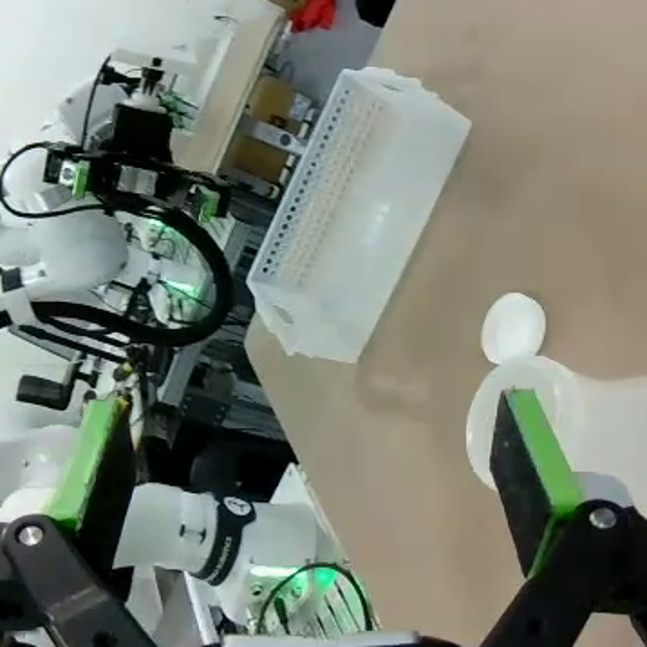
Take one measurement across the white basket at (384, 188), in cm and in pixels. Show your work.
Physical span ≈ 28.7 cm
Opposite edges: (287, 352), (414, 81)
Span in the image = √((414 - 287)² + (352 - 81)²) = 299 px
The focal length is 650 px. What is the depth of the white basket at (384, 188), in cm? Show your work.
Distance = focal length · physical span / span in the image = 650 · 28.7 / 299 = 62.4 cm
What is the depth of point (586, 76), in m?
0.475
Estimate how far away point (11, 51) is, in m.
3.800
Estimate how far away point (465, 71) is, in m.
0.651
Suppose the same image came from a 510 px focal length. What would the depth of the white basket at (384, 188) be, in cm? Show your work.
Distance = focal length · physical span / span in the image = 510 · 28.7 / 299 = 49.0 cm
